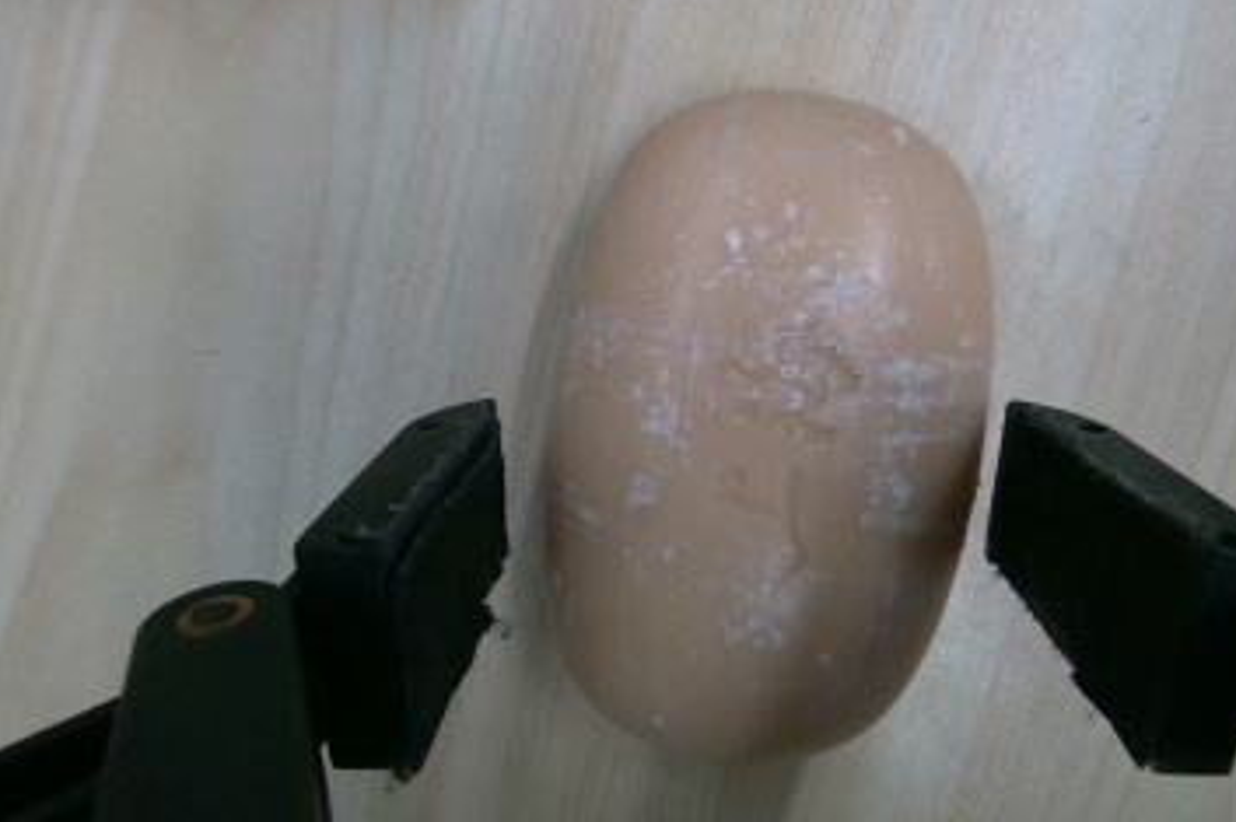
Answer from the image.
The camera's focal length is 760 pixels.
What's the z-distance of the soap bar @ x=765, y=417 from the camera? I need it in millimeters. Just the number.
78
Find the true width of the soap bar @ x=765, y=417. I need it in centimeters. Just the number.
4.7
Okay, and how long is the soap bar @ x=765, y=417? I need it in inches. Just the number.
3.2
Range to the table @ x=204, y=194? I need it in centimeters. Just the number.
11.6
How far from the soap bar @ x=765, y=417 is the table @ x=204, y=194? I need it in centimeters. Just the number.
9.6
